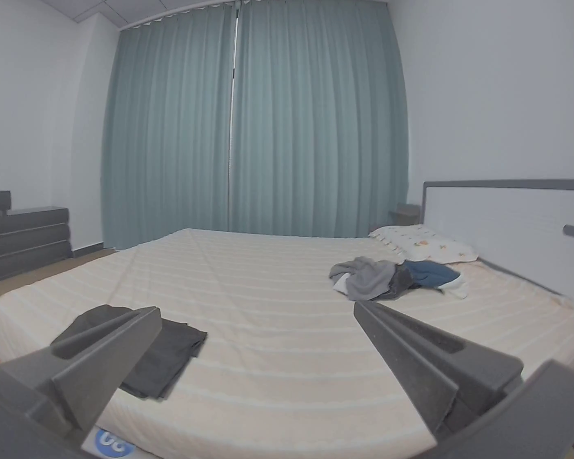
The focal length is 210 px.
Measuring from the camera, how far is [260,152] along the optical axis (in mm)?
1836

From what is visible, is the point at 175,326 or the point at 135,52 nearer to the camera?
the point at 175,326

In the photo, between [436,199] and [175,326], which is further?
[436,199]

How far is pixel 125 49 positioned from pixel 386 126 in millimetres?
3205

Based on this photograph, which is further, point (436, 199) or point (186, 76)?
point (186, 76)

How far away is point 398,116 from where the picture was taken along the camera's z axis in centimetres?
176.6

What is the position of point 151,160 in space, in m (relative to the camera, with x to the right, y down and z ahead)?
(-1.401, -0.696, 1.847)

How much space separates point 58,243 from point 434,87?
369.4 cm

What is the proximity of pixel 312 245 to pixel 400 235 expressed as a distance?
0.589 metres

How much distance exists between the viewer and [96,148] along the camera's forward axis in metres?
1.708

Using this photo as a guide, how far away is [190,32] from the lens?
155.9 cm

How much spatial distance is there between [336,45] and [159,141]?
2.066 meters

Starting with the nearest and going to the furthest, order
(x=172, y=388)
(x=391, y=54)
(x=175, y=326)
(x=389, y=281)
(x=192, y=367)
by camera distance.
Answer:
1. (x=172, y=388)
2. (x=192, y=367)
3. (x=175, y=326)
4. (x=389, y=281)
5. (x=391, y=54)

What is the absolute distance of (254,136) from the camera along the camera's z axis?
5.926 ft

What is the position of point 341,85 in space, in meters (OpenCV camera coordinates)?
(0.551, -1.316, 1.704)

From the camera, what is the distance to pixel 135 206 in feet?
6.371

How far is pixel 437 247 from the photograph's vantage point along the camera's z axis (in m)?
1.053

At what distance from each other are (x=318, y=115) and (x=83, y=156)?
2.527 m

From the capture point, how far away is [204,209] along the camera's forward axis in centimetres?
193.9

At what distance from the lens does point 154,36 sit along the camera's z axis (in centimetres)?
155.0

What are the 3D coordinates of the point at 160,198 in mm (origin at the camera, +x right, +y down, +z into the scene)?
(-1299, -303, 1921)

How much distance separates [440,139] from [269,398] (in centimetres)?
183.7

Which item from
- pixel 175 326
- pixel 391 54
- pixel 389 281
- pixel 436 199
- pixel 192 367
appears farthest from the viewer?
pixel 391 54
